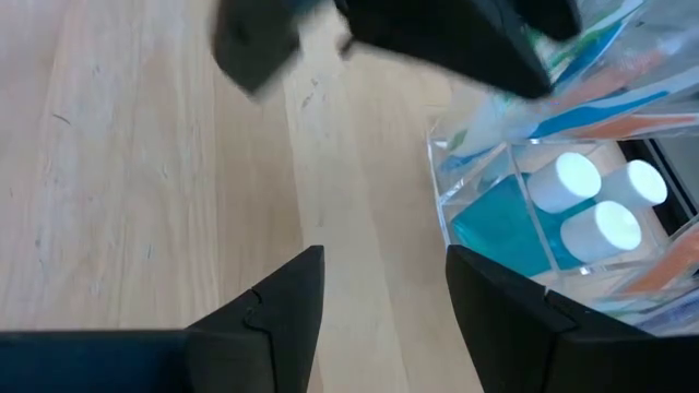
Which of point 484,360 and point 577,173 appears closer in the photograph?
point 484,360

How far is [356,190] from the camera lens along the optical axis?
0.232 meters

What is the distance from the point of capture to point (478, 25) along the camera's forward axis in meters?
0.114

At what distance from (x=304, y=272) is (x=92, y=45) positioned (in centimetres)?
24.3

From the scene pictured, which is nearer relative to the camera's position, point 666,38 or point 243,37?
point 243,37

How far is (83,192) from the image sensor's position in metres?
0.188

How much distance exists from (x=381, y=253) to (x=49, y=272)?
0.172 m

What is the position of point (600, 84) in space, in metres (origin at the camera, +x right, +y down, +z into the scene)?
(0.113, -0.051, 0.158)

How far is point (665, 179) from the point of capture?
0.945ft

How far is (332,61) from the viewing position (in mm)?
276

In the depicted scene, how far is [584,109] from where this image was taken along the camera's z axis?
163 mm

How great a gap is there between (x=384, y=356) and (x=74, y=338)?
180 millimetres

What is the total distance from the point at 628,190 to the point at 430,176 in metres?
0.118

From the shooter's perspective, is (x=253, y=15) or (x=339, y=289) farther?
(x=339, y=289)

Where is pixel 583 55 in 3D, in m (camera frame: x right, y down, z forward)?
(0.104, -0.064, 0.156)

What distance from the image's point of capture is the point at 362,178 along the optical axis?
237 mm

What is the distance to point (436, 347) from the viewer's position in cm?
20.2
